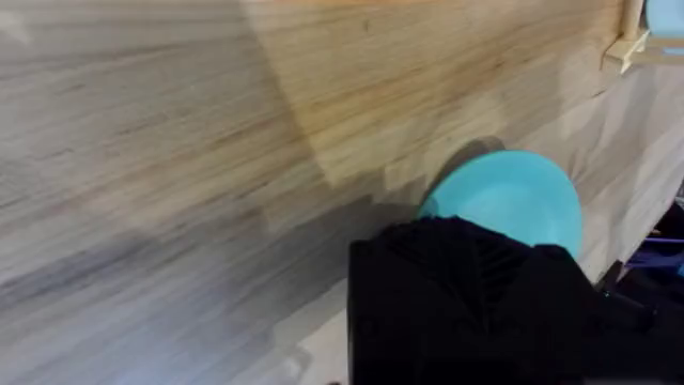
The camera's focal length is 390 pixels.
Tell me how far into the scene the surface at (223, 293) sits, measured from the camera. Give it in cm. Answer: roughly 14.0 cm
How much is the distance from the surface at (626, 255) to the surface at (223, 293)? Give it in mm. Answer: roughly 848 mm
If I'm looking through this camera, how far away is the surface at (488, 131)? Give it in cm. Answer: roughly 22.3 cm
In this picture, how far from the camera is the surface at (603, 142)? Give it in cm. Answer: roughly 38.1 cm
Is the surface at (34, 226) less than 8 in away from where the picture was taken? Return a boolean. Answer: true
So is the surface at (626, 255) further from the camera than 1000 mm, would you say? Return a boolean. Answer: false
